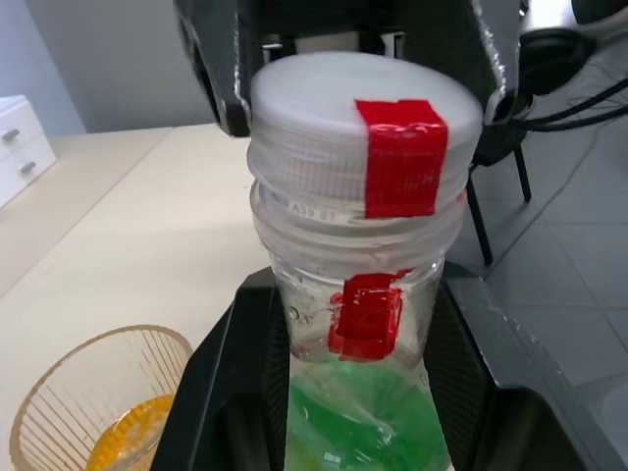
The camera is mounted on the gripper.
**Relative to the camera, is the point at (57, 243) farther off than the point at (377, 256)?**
yes

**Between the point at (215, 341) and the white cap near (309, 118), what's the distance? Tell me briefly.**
3.8cm or so.

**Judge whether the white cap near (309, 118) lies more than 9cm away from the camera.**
no

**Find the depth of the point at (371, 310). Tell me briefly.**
That's 6.6cm.

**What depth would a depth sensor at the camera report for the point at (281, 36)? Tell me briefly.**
Approximately 10.9cm.

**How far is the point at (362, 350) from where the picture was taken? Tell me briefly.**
That's 7.1cm.

